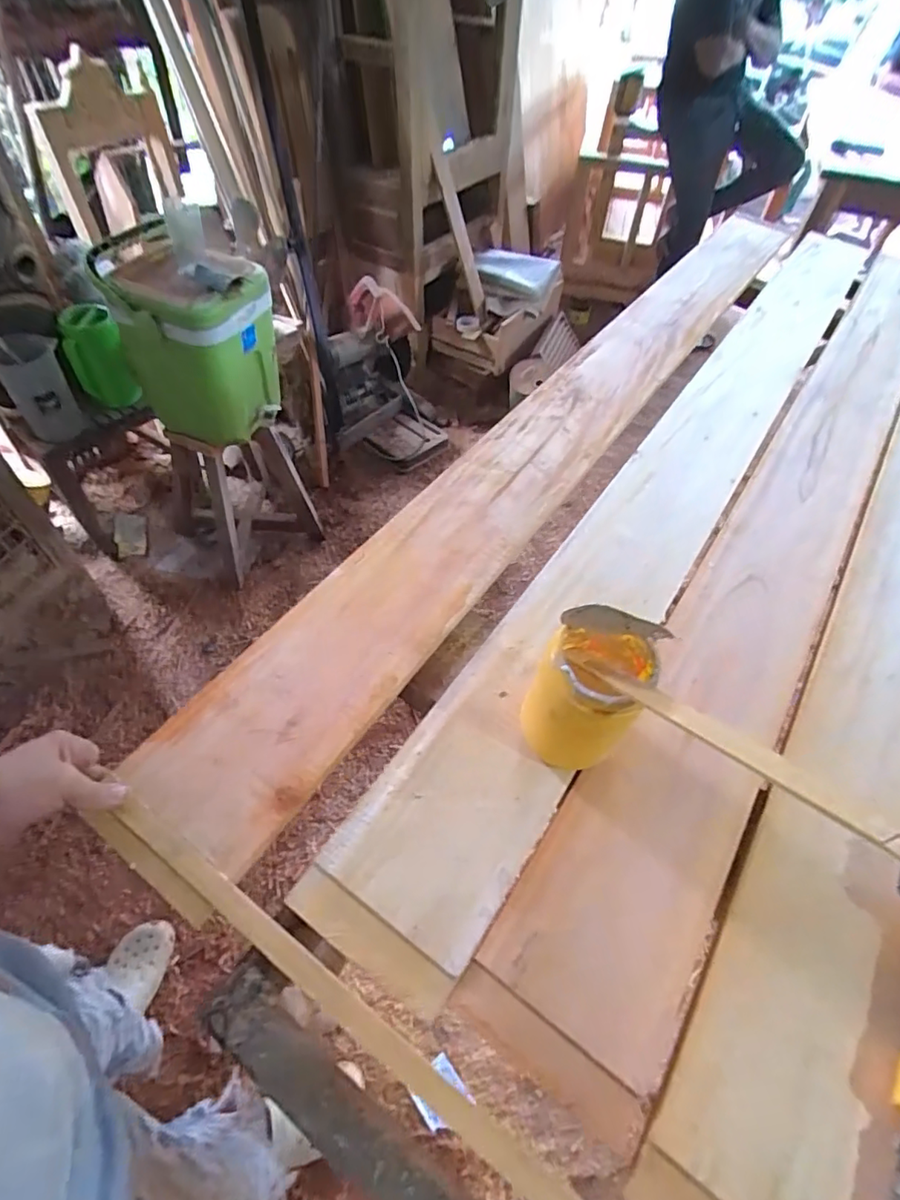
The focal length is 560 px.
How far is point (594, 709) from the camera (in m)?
0.45
